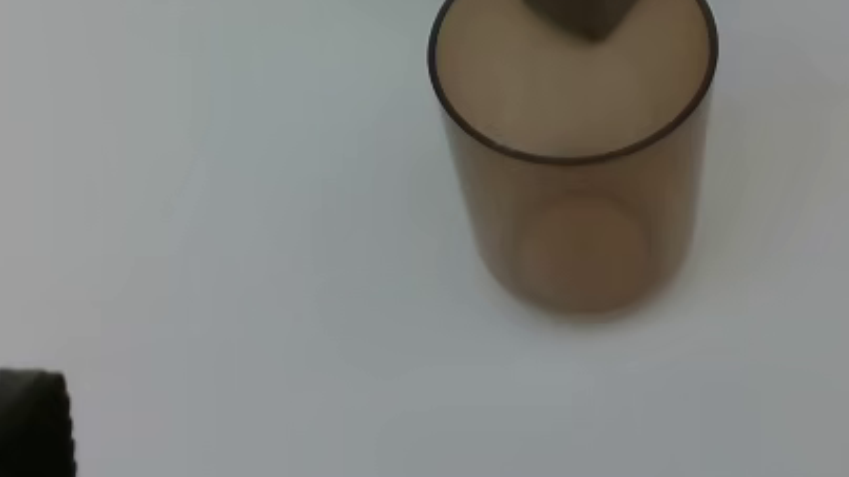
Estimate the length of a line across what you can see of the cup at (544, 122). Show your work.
Physical size ≈ 6.7 cm
Edge pixels: (443, 108), (703, 144)
Size in pixels = √((703 − 443)² + (144 − 108)²) = 262 px
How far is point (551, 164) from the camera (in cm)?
30.8
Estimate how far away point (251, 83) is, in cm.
44.9
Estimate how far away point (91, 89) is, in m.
0.457
